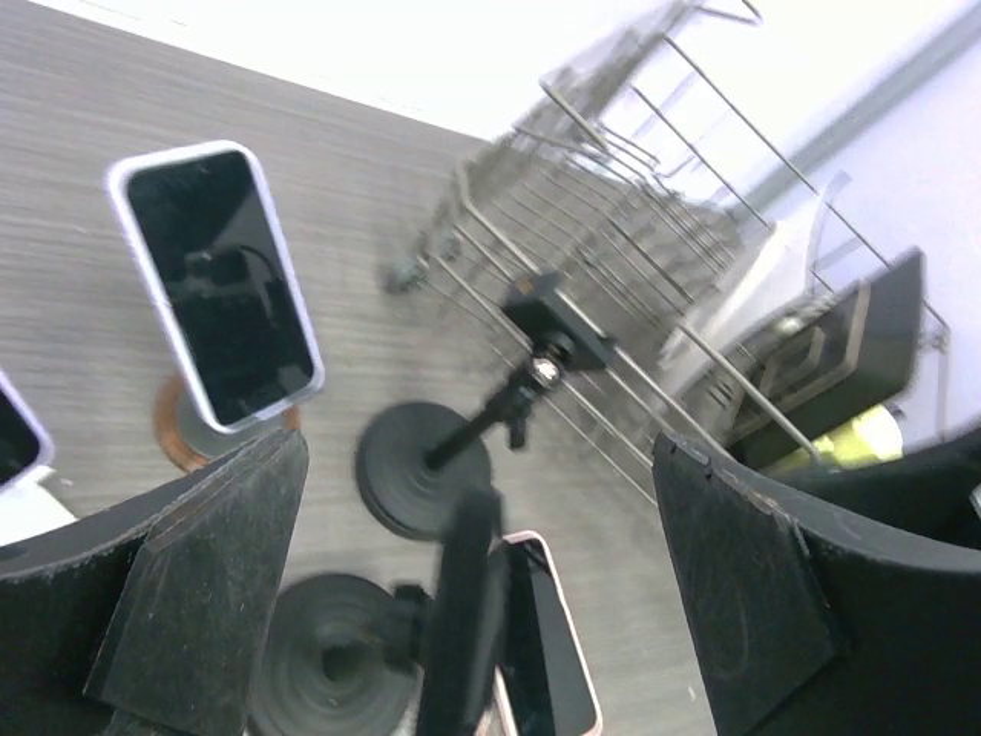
Which half of the picture (right or left) would you mask so that the phone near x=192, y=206 stays visible? Answer: right
To extend this photo's scene beyond the gripper, continuing away from the phone, should I add canvas on the right or left edge? Answer: right
